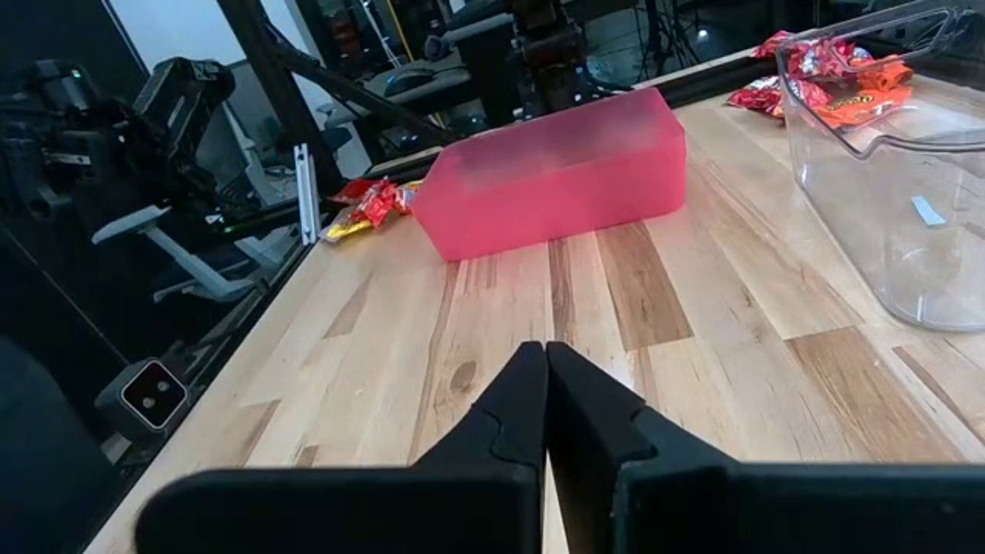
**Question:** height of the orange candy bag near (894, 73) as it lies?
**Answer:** It's 2.6 cm tall.

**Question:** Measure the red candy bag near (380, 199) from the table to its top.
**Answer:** I'd say 3.0 cm.

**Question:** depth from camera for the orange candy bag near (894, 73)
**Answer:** About 48.4 cm.

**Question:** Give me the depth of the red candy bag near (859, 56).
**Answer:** That's 56.4 cm.

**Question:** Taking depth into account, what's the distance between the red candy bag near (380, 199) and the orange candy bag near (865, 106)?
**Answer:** Best guess: 53.2 cm.

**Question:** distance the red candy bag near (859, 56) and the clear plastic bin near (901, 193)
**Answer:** 45.2 cm

